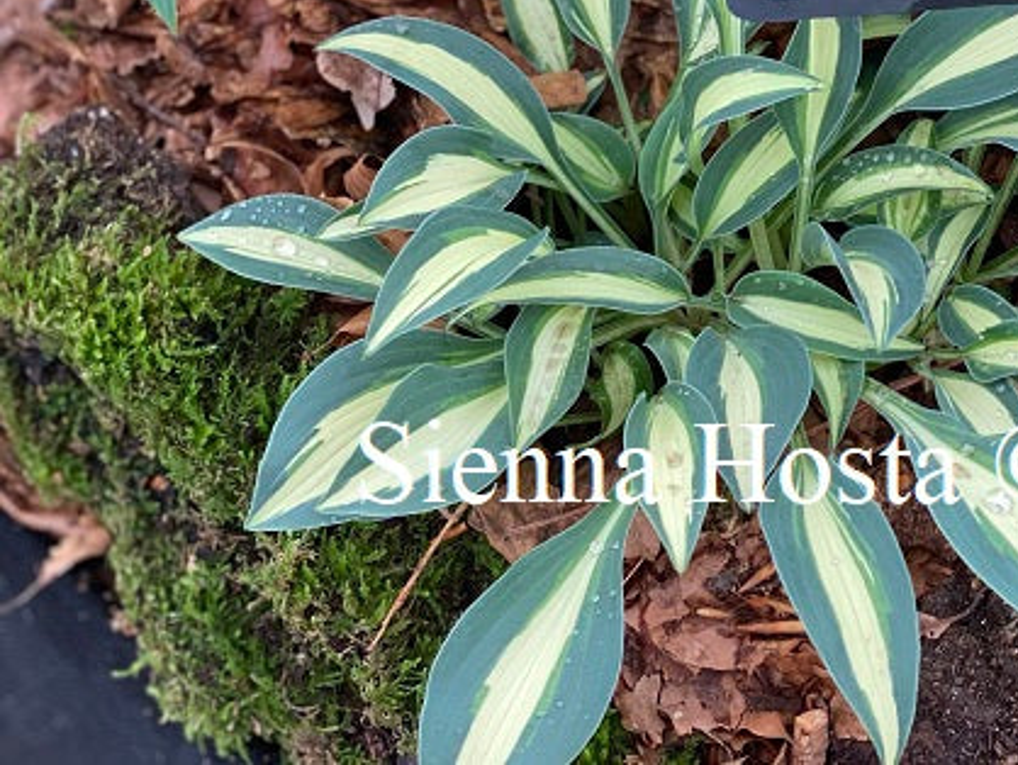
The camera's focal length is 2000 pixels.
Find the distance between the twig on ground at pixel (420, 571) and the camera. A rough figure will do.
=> 58 cm
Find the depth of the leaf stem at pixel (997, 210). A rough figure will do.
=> 60 cm
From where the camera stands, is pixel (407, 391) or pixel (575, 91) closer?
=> Pixel (407, 391)
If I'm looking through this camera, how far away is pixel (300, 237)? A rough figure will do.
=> 57 cm
